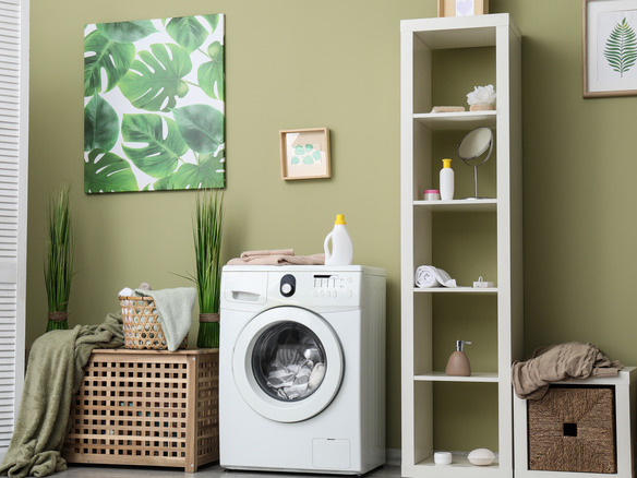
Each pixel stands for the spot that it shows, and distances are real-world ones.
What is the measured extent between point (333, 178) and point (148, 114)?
100 centimetres

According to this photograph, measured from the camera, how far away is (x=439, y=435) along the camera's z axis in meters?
4.15

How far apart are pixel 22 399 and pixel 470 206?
81.9 inches

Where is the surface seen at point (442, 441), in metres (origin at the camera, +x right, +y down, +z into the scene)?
(0.55, 0.89, 4.15)

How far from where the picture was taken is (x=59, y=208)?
14.7 ft

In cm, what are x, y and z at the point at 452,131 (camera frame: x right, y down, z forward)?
(60, -48, 422)

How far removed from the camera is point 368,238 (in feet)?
14.2

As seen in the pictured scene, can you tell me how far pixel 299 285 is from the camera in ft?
12.5

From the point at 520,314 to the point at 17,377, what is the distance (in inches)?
86.0

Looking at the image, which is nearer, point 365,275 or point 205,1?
point 365,275

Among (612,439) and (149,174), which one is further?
(149,174)

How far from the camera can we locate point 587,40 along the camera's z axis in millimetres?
4091

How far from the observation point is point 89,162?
4.70 m

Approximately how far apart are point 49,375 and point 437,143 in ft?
6.56

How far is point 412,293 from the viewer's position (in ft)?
12.6

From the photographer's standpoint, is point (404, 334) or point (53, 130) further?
point (53, 130)

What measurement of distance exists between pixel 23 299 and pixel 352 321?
146cm

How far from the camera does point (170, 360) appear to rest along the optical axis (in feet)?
13.1

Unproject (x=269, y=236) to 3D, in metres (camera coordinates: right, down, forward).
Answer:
(-0.23, -0.01, 4.46)

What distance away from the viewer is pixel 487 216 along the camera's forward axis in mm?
4170

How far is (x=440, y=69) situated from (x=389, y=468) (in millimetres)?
1792
